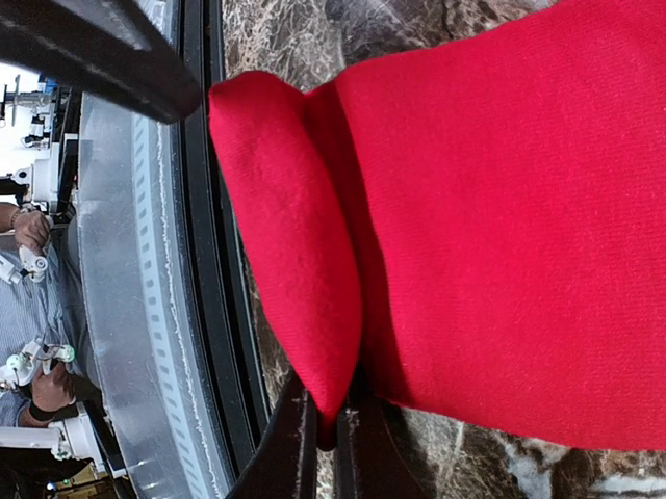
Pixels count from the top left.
Prompt: Pick the farther one: the red cloth at [297, 239] or pixel [235, 363].
Response: pixel [235, 363]

Prompt: Pick the farther one: pixel [218, 376] or pixel [421, 421].
Response: pixel [218, 376]

Prompt: Pick the farther one: pixel [396, 342] or pixel [43, 305].
Response: pixel [43, 305]

Prompt: distance camera pixel [465, 347]
Use cm.
Response: 6.2 cm

Prompt: Give the depth of pixel [324, 329] relative to the camera. Use cm.
Response: 6.9 cm

Prompt: Pixel [396, 342] from the red cloth at [297, 239], distance? Use cm.
Response: 3.0 cm

